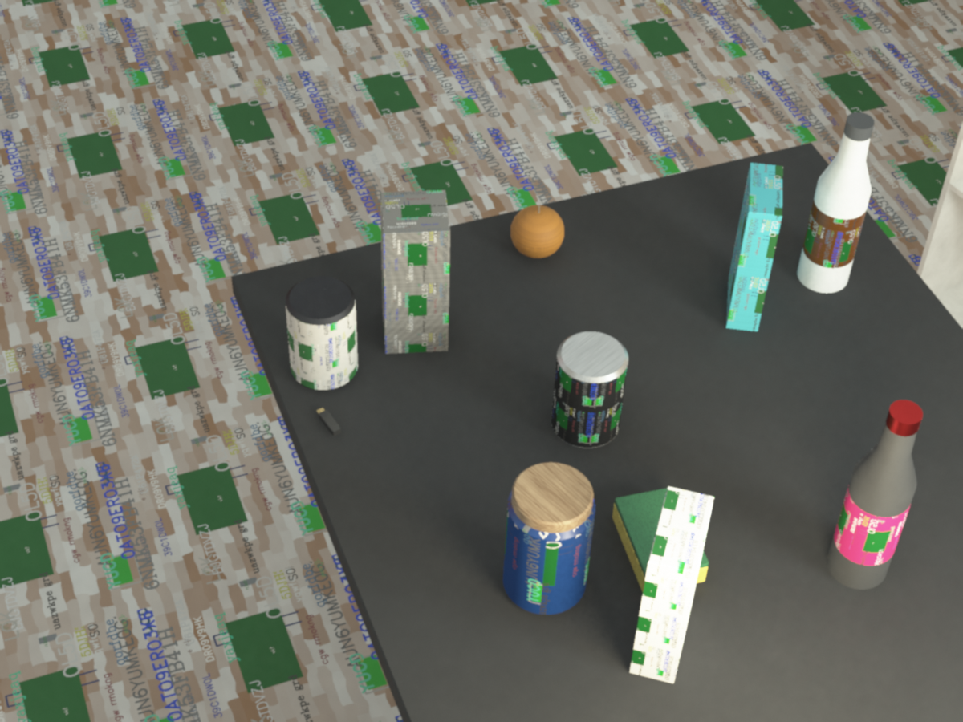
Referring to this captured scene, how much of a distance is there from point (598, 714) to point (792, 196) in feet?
2.624

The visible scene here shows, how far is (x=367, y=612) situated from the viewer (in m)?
1.593

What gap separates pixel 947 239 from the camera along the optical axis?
271.0 centimetres

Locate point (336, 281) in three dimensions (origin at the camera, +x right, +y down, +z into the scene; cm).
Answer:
(-15.5, -8.5, 175.4)

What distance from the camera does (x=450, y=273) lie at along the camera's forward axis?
1930 mm

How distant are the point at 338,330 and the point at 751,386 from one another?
0.464 metres

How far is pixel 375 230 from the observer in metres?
2.908

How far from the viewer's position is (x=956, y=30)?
3389 millimetres

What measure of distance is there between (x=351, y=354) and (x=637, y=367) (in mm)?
322

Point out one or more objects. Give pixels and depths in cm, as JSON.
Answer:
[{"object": "can", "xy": [589, 389], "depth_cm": 167.5}, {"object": "box", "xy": [754, 246], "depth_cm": 178.5}]

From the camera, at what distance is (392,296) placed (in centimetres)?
177.1

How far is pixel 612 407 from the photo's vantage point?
170.7cm

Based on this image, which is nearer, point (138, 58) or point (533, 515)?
point (533, 515)

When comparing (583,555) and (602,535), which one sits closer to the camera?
(583,555)

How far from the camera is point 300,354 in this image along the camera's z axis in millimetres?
1757

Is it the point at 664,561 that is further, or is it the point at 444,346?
the point at 444,346

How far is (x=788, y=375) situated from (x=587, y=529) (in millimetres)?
420

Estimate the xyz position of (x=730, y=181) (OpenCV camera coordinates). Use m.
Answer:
(0.314, -0.226, 2.061)
